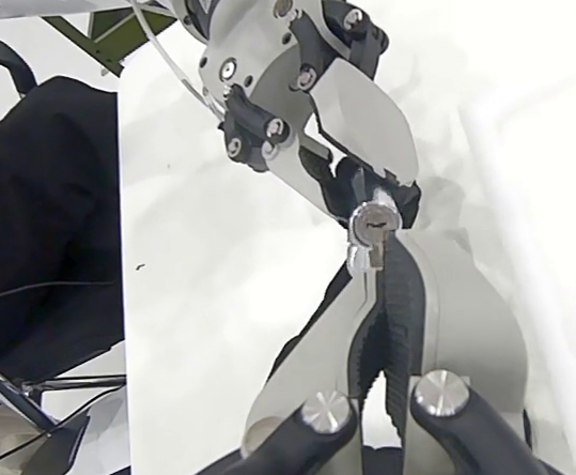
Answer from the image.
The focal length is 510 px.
(1) Estimate depth: the point at (x=473, y=0). No need to be exact.
Solution: 14in.
(2) Could you figure out which of the point at (x=3, y=127) and the point at (x=465, y=144) is farther away?
Solution: The point at (x=3, y=127).
(3) Work out how far the point at (x=3, y=127) is from the point at (x=465, y=144). No need to be exact.
Solution: 20in.
(4) What is the depth separation between the point at (x=430, y=77) and the point at (x=237, y=236), the farther of the two? No need to be exact.
Solution: 3in.
(5) Which is further into the scene, the point at (x=435, y=366) or the point at (x=49, y=443)?
Solution: The point at (x=49, y=443).
